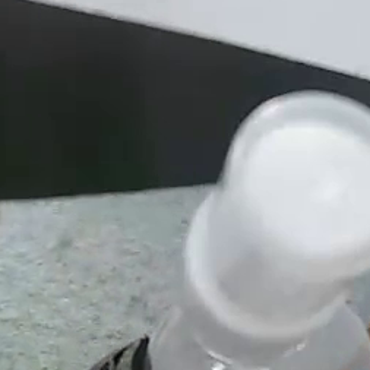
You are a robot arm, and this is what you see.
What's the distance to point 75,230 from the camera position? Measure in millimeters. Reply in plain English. In camera coordinates, point 75,230 has a depth of 594 millimeters.
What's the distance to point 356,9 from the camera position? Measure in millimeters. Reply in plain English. In camera coordinates, point 356,9 has a depth of 526 millimeters.
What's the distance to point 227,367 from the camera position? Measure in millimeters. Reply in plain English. In camera coordinates, point 227,367 has a depth of 107 millimeters.
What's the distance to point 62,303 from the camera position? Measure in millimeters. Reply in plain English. In camera coordinates, point 62,303 has a depth of 487 millimeters.
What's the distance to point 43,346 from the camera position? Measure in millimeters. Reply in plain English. In camera coordinates, point 43,346 has a depth of 437 millimeters.
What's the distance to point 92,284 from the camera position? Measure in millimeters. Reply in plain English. In camera coordinates, point 92,284 has a depth of 508 millimeters.
